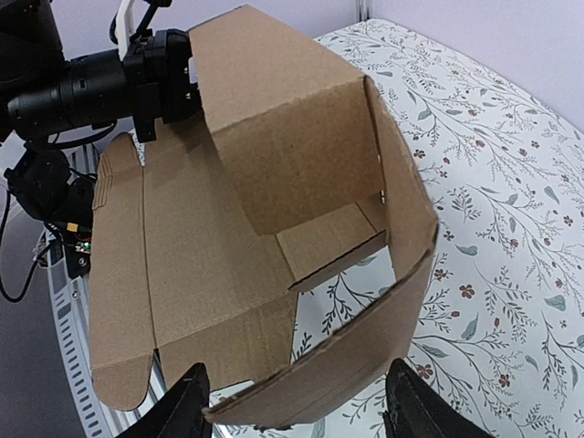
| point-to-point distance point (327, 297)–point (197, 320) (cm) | 17.7 |
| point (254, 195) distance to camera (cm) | 9.3 |
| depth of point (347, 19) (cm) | 69.5 |
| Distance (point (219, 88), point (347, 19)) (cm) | 78.0 |
